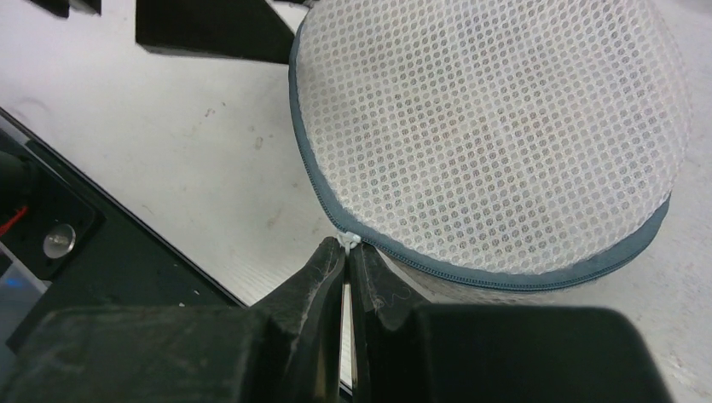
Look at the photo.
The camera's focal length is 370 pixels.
What's the distance to the point at <368, 151> from the camera position? Round it. Tell me briefly.
Answer:
0.15 metres.
What's the distance to the point at <27, 113> from the camera position? Round it. Tell me briefly.
Answer:
0.37 metres.
What's the distance to the point at <552, 142> from the camera position? Round it. Tell me briefly.
Answer:
0.14 metres.
What's the distance to the point at <453, 92> from the camera position? Round it. Tell me briefly.
Answer:
0.15 metres.
What's the distance to the point at <564, 208> from the camera position? Round it. Tell me briefly.
Answer:
0.14 metres.
What's the distance to the point at <36, 209> from the camera position? Round it. Tell me briefly.
Answer:
0.32 metres.
At what distance from the camera does the point at <183, 230> appear? Round it. Answer in a sentence.
Answer:
The camera is 0.30 metres from the point at <183, 230>.
